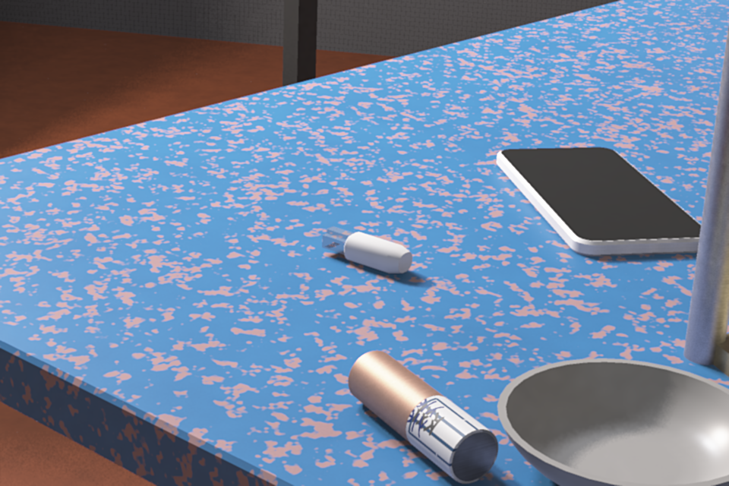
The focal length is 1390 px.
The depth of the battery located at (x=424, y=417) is 493mm.
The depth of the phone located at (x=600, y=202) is 744mm.
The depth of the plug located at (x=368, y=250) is 661mm.
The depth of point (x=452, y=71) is 1029mm.
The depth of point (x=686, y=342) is 587mm.
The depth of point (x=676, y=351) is 593mm.
